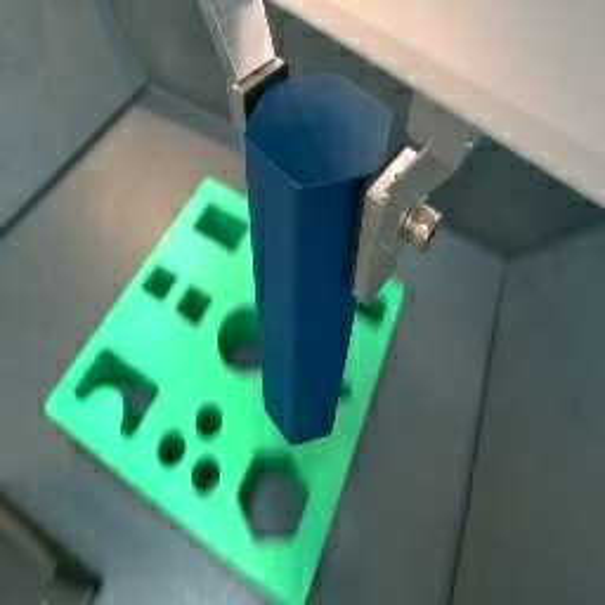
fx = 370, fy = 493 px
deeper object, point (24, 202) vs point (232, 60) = point (24, 202)
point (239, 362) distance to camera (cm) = 36.8
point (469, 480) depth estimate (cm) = 33.3
